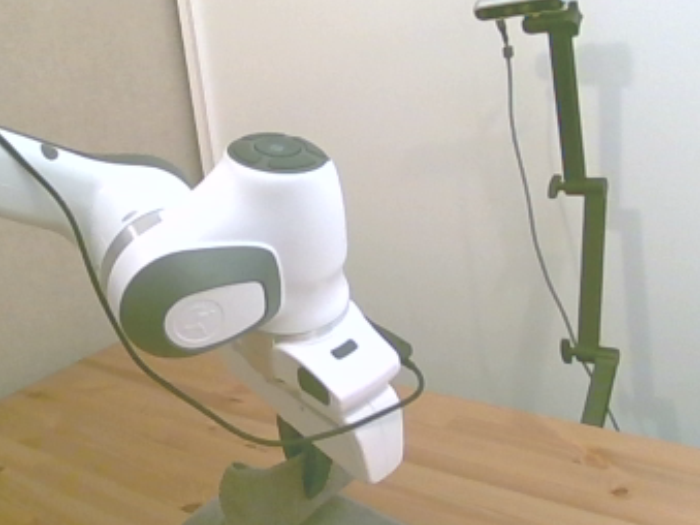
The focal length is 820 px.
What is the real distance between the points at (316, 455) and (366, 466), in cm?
9.4
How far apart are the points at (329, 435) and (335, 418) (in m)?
0.021
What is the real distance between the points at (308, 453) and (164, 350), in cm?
21.6
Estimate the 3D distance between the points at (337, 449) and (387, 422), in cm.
5.8
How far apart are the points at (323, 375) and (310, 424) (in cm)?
9.0
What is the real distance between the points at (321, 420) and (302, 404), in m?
0.022
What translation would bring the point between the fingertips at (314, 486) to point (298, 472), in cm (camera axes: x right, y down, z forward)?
-1.6, -1.7, -1.3
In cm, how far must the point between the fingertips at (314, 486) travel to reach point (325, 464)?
4.3
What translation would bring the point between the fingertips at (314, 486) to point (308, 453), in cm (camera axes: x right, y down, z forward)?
-0.8, -4.2, -4.6
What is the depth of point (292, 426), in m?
0.700
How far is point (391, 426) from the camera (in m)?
0.600
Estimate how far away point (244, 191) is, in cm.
53.2
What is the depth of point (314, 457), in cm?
69.0
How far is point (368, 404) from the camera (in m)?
0.592
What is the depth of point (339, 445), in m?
0.629
